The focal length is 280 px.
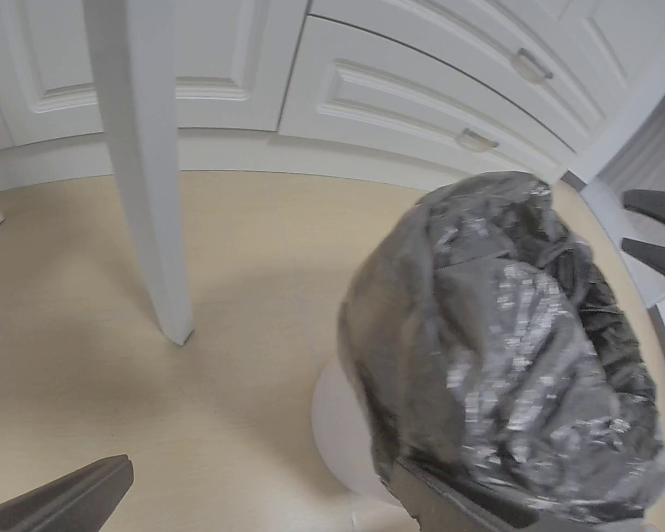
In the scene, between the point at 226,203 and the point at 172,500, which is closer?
the point at 172,500

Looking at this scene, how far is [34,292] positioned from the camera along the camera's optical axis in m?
0.225

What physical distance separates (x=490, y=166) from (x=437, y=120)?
0.227 meters

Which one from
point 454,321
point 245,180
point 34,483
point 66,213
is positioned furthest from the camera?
point 245,180

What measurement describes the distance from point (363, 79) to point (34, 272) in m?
0.532

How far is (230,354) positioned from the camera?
0.285 metres

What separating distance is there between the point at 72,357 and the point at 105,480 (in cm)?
26.2

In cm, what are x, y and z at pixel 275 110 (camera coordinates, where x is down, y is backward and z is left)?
(-23.3, -40.2, 7.4)

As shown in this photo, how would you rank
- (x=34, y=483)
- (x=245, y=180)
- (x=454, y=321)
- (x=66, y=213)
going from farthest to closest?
(x=245, y=180)
(x=66, y=213)
(x=34, y=483)
(x=454, y=321)

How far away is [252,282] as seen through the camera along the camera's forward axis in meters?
0.353

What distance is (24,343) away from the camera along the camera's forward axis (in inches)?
7.40

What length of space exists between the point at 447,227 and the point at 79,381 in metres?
0.336

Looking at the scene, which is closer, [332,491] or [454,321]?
[454,321]

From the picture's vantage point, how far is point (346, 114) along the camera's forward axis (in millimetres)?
447

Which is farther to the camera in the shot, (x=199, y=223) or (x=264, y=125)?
(x=264, y=125)

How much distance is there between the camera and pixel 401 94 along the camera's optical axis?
0.443 metres

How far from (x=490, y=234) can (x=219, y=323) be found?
284 mm

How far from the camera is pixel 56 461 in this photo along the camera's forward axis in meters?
0.141

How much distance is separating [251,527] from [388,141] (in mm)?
597

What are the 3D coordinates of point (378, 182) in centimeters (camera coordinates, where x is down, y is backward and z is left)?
(-17.6, -61.0, -9.9)

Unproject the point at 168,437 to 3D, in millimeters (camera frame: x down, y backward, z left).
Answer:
(163, -207, 153)

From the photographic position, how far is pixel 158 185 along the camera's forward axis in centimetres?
12.4

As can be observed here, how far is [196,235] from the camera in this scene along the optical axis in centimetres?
36.6
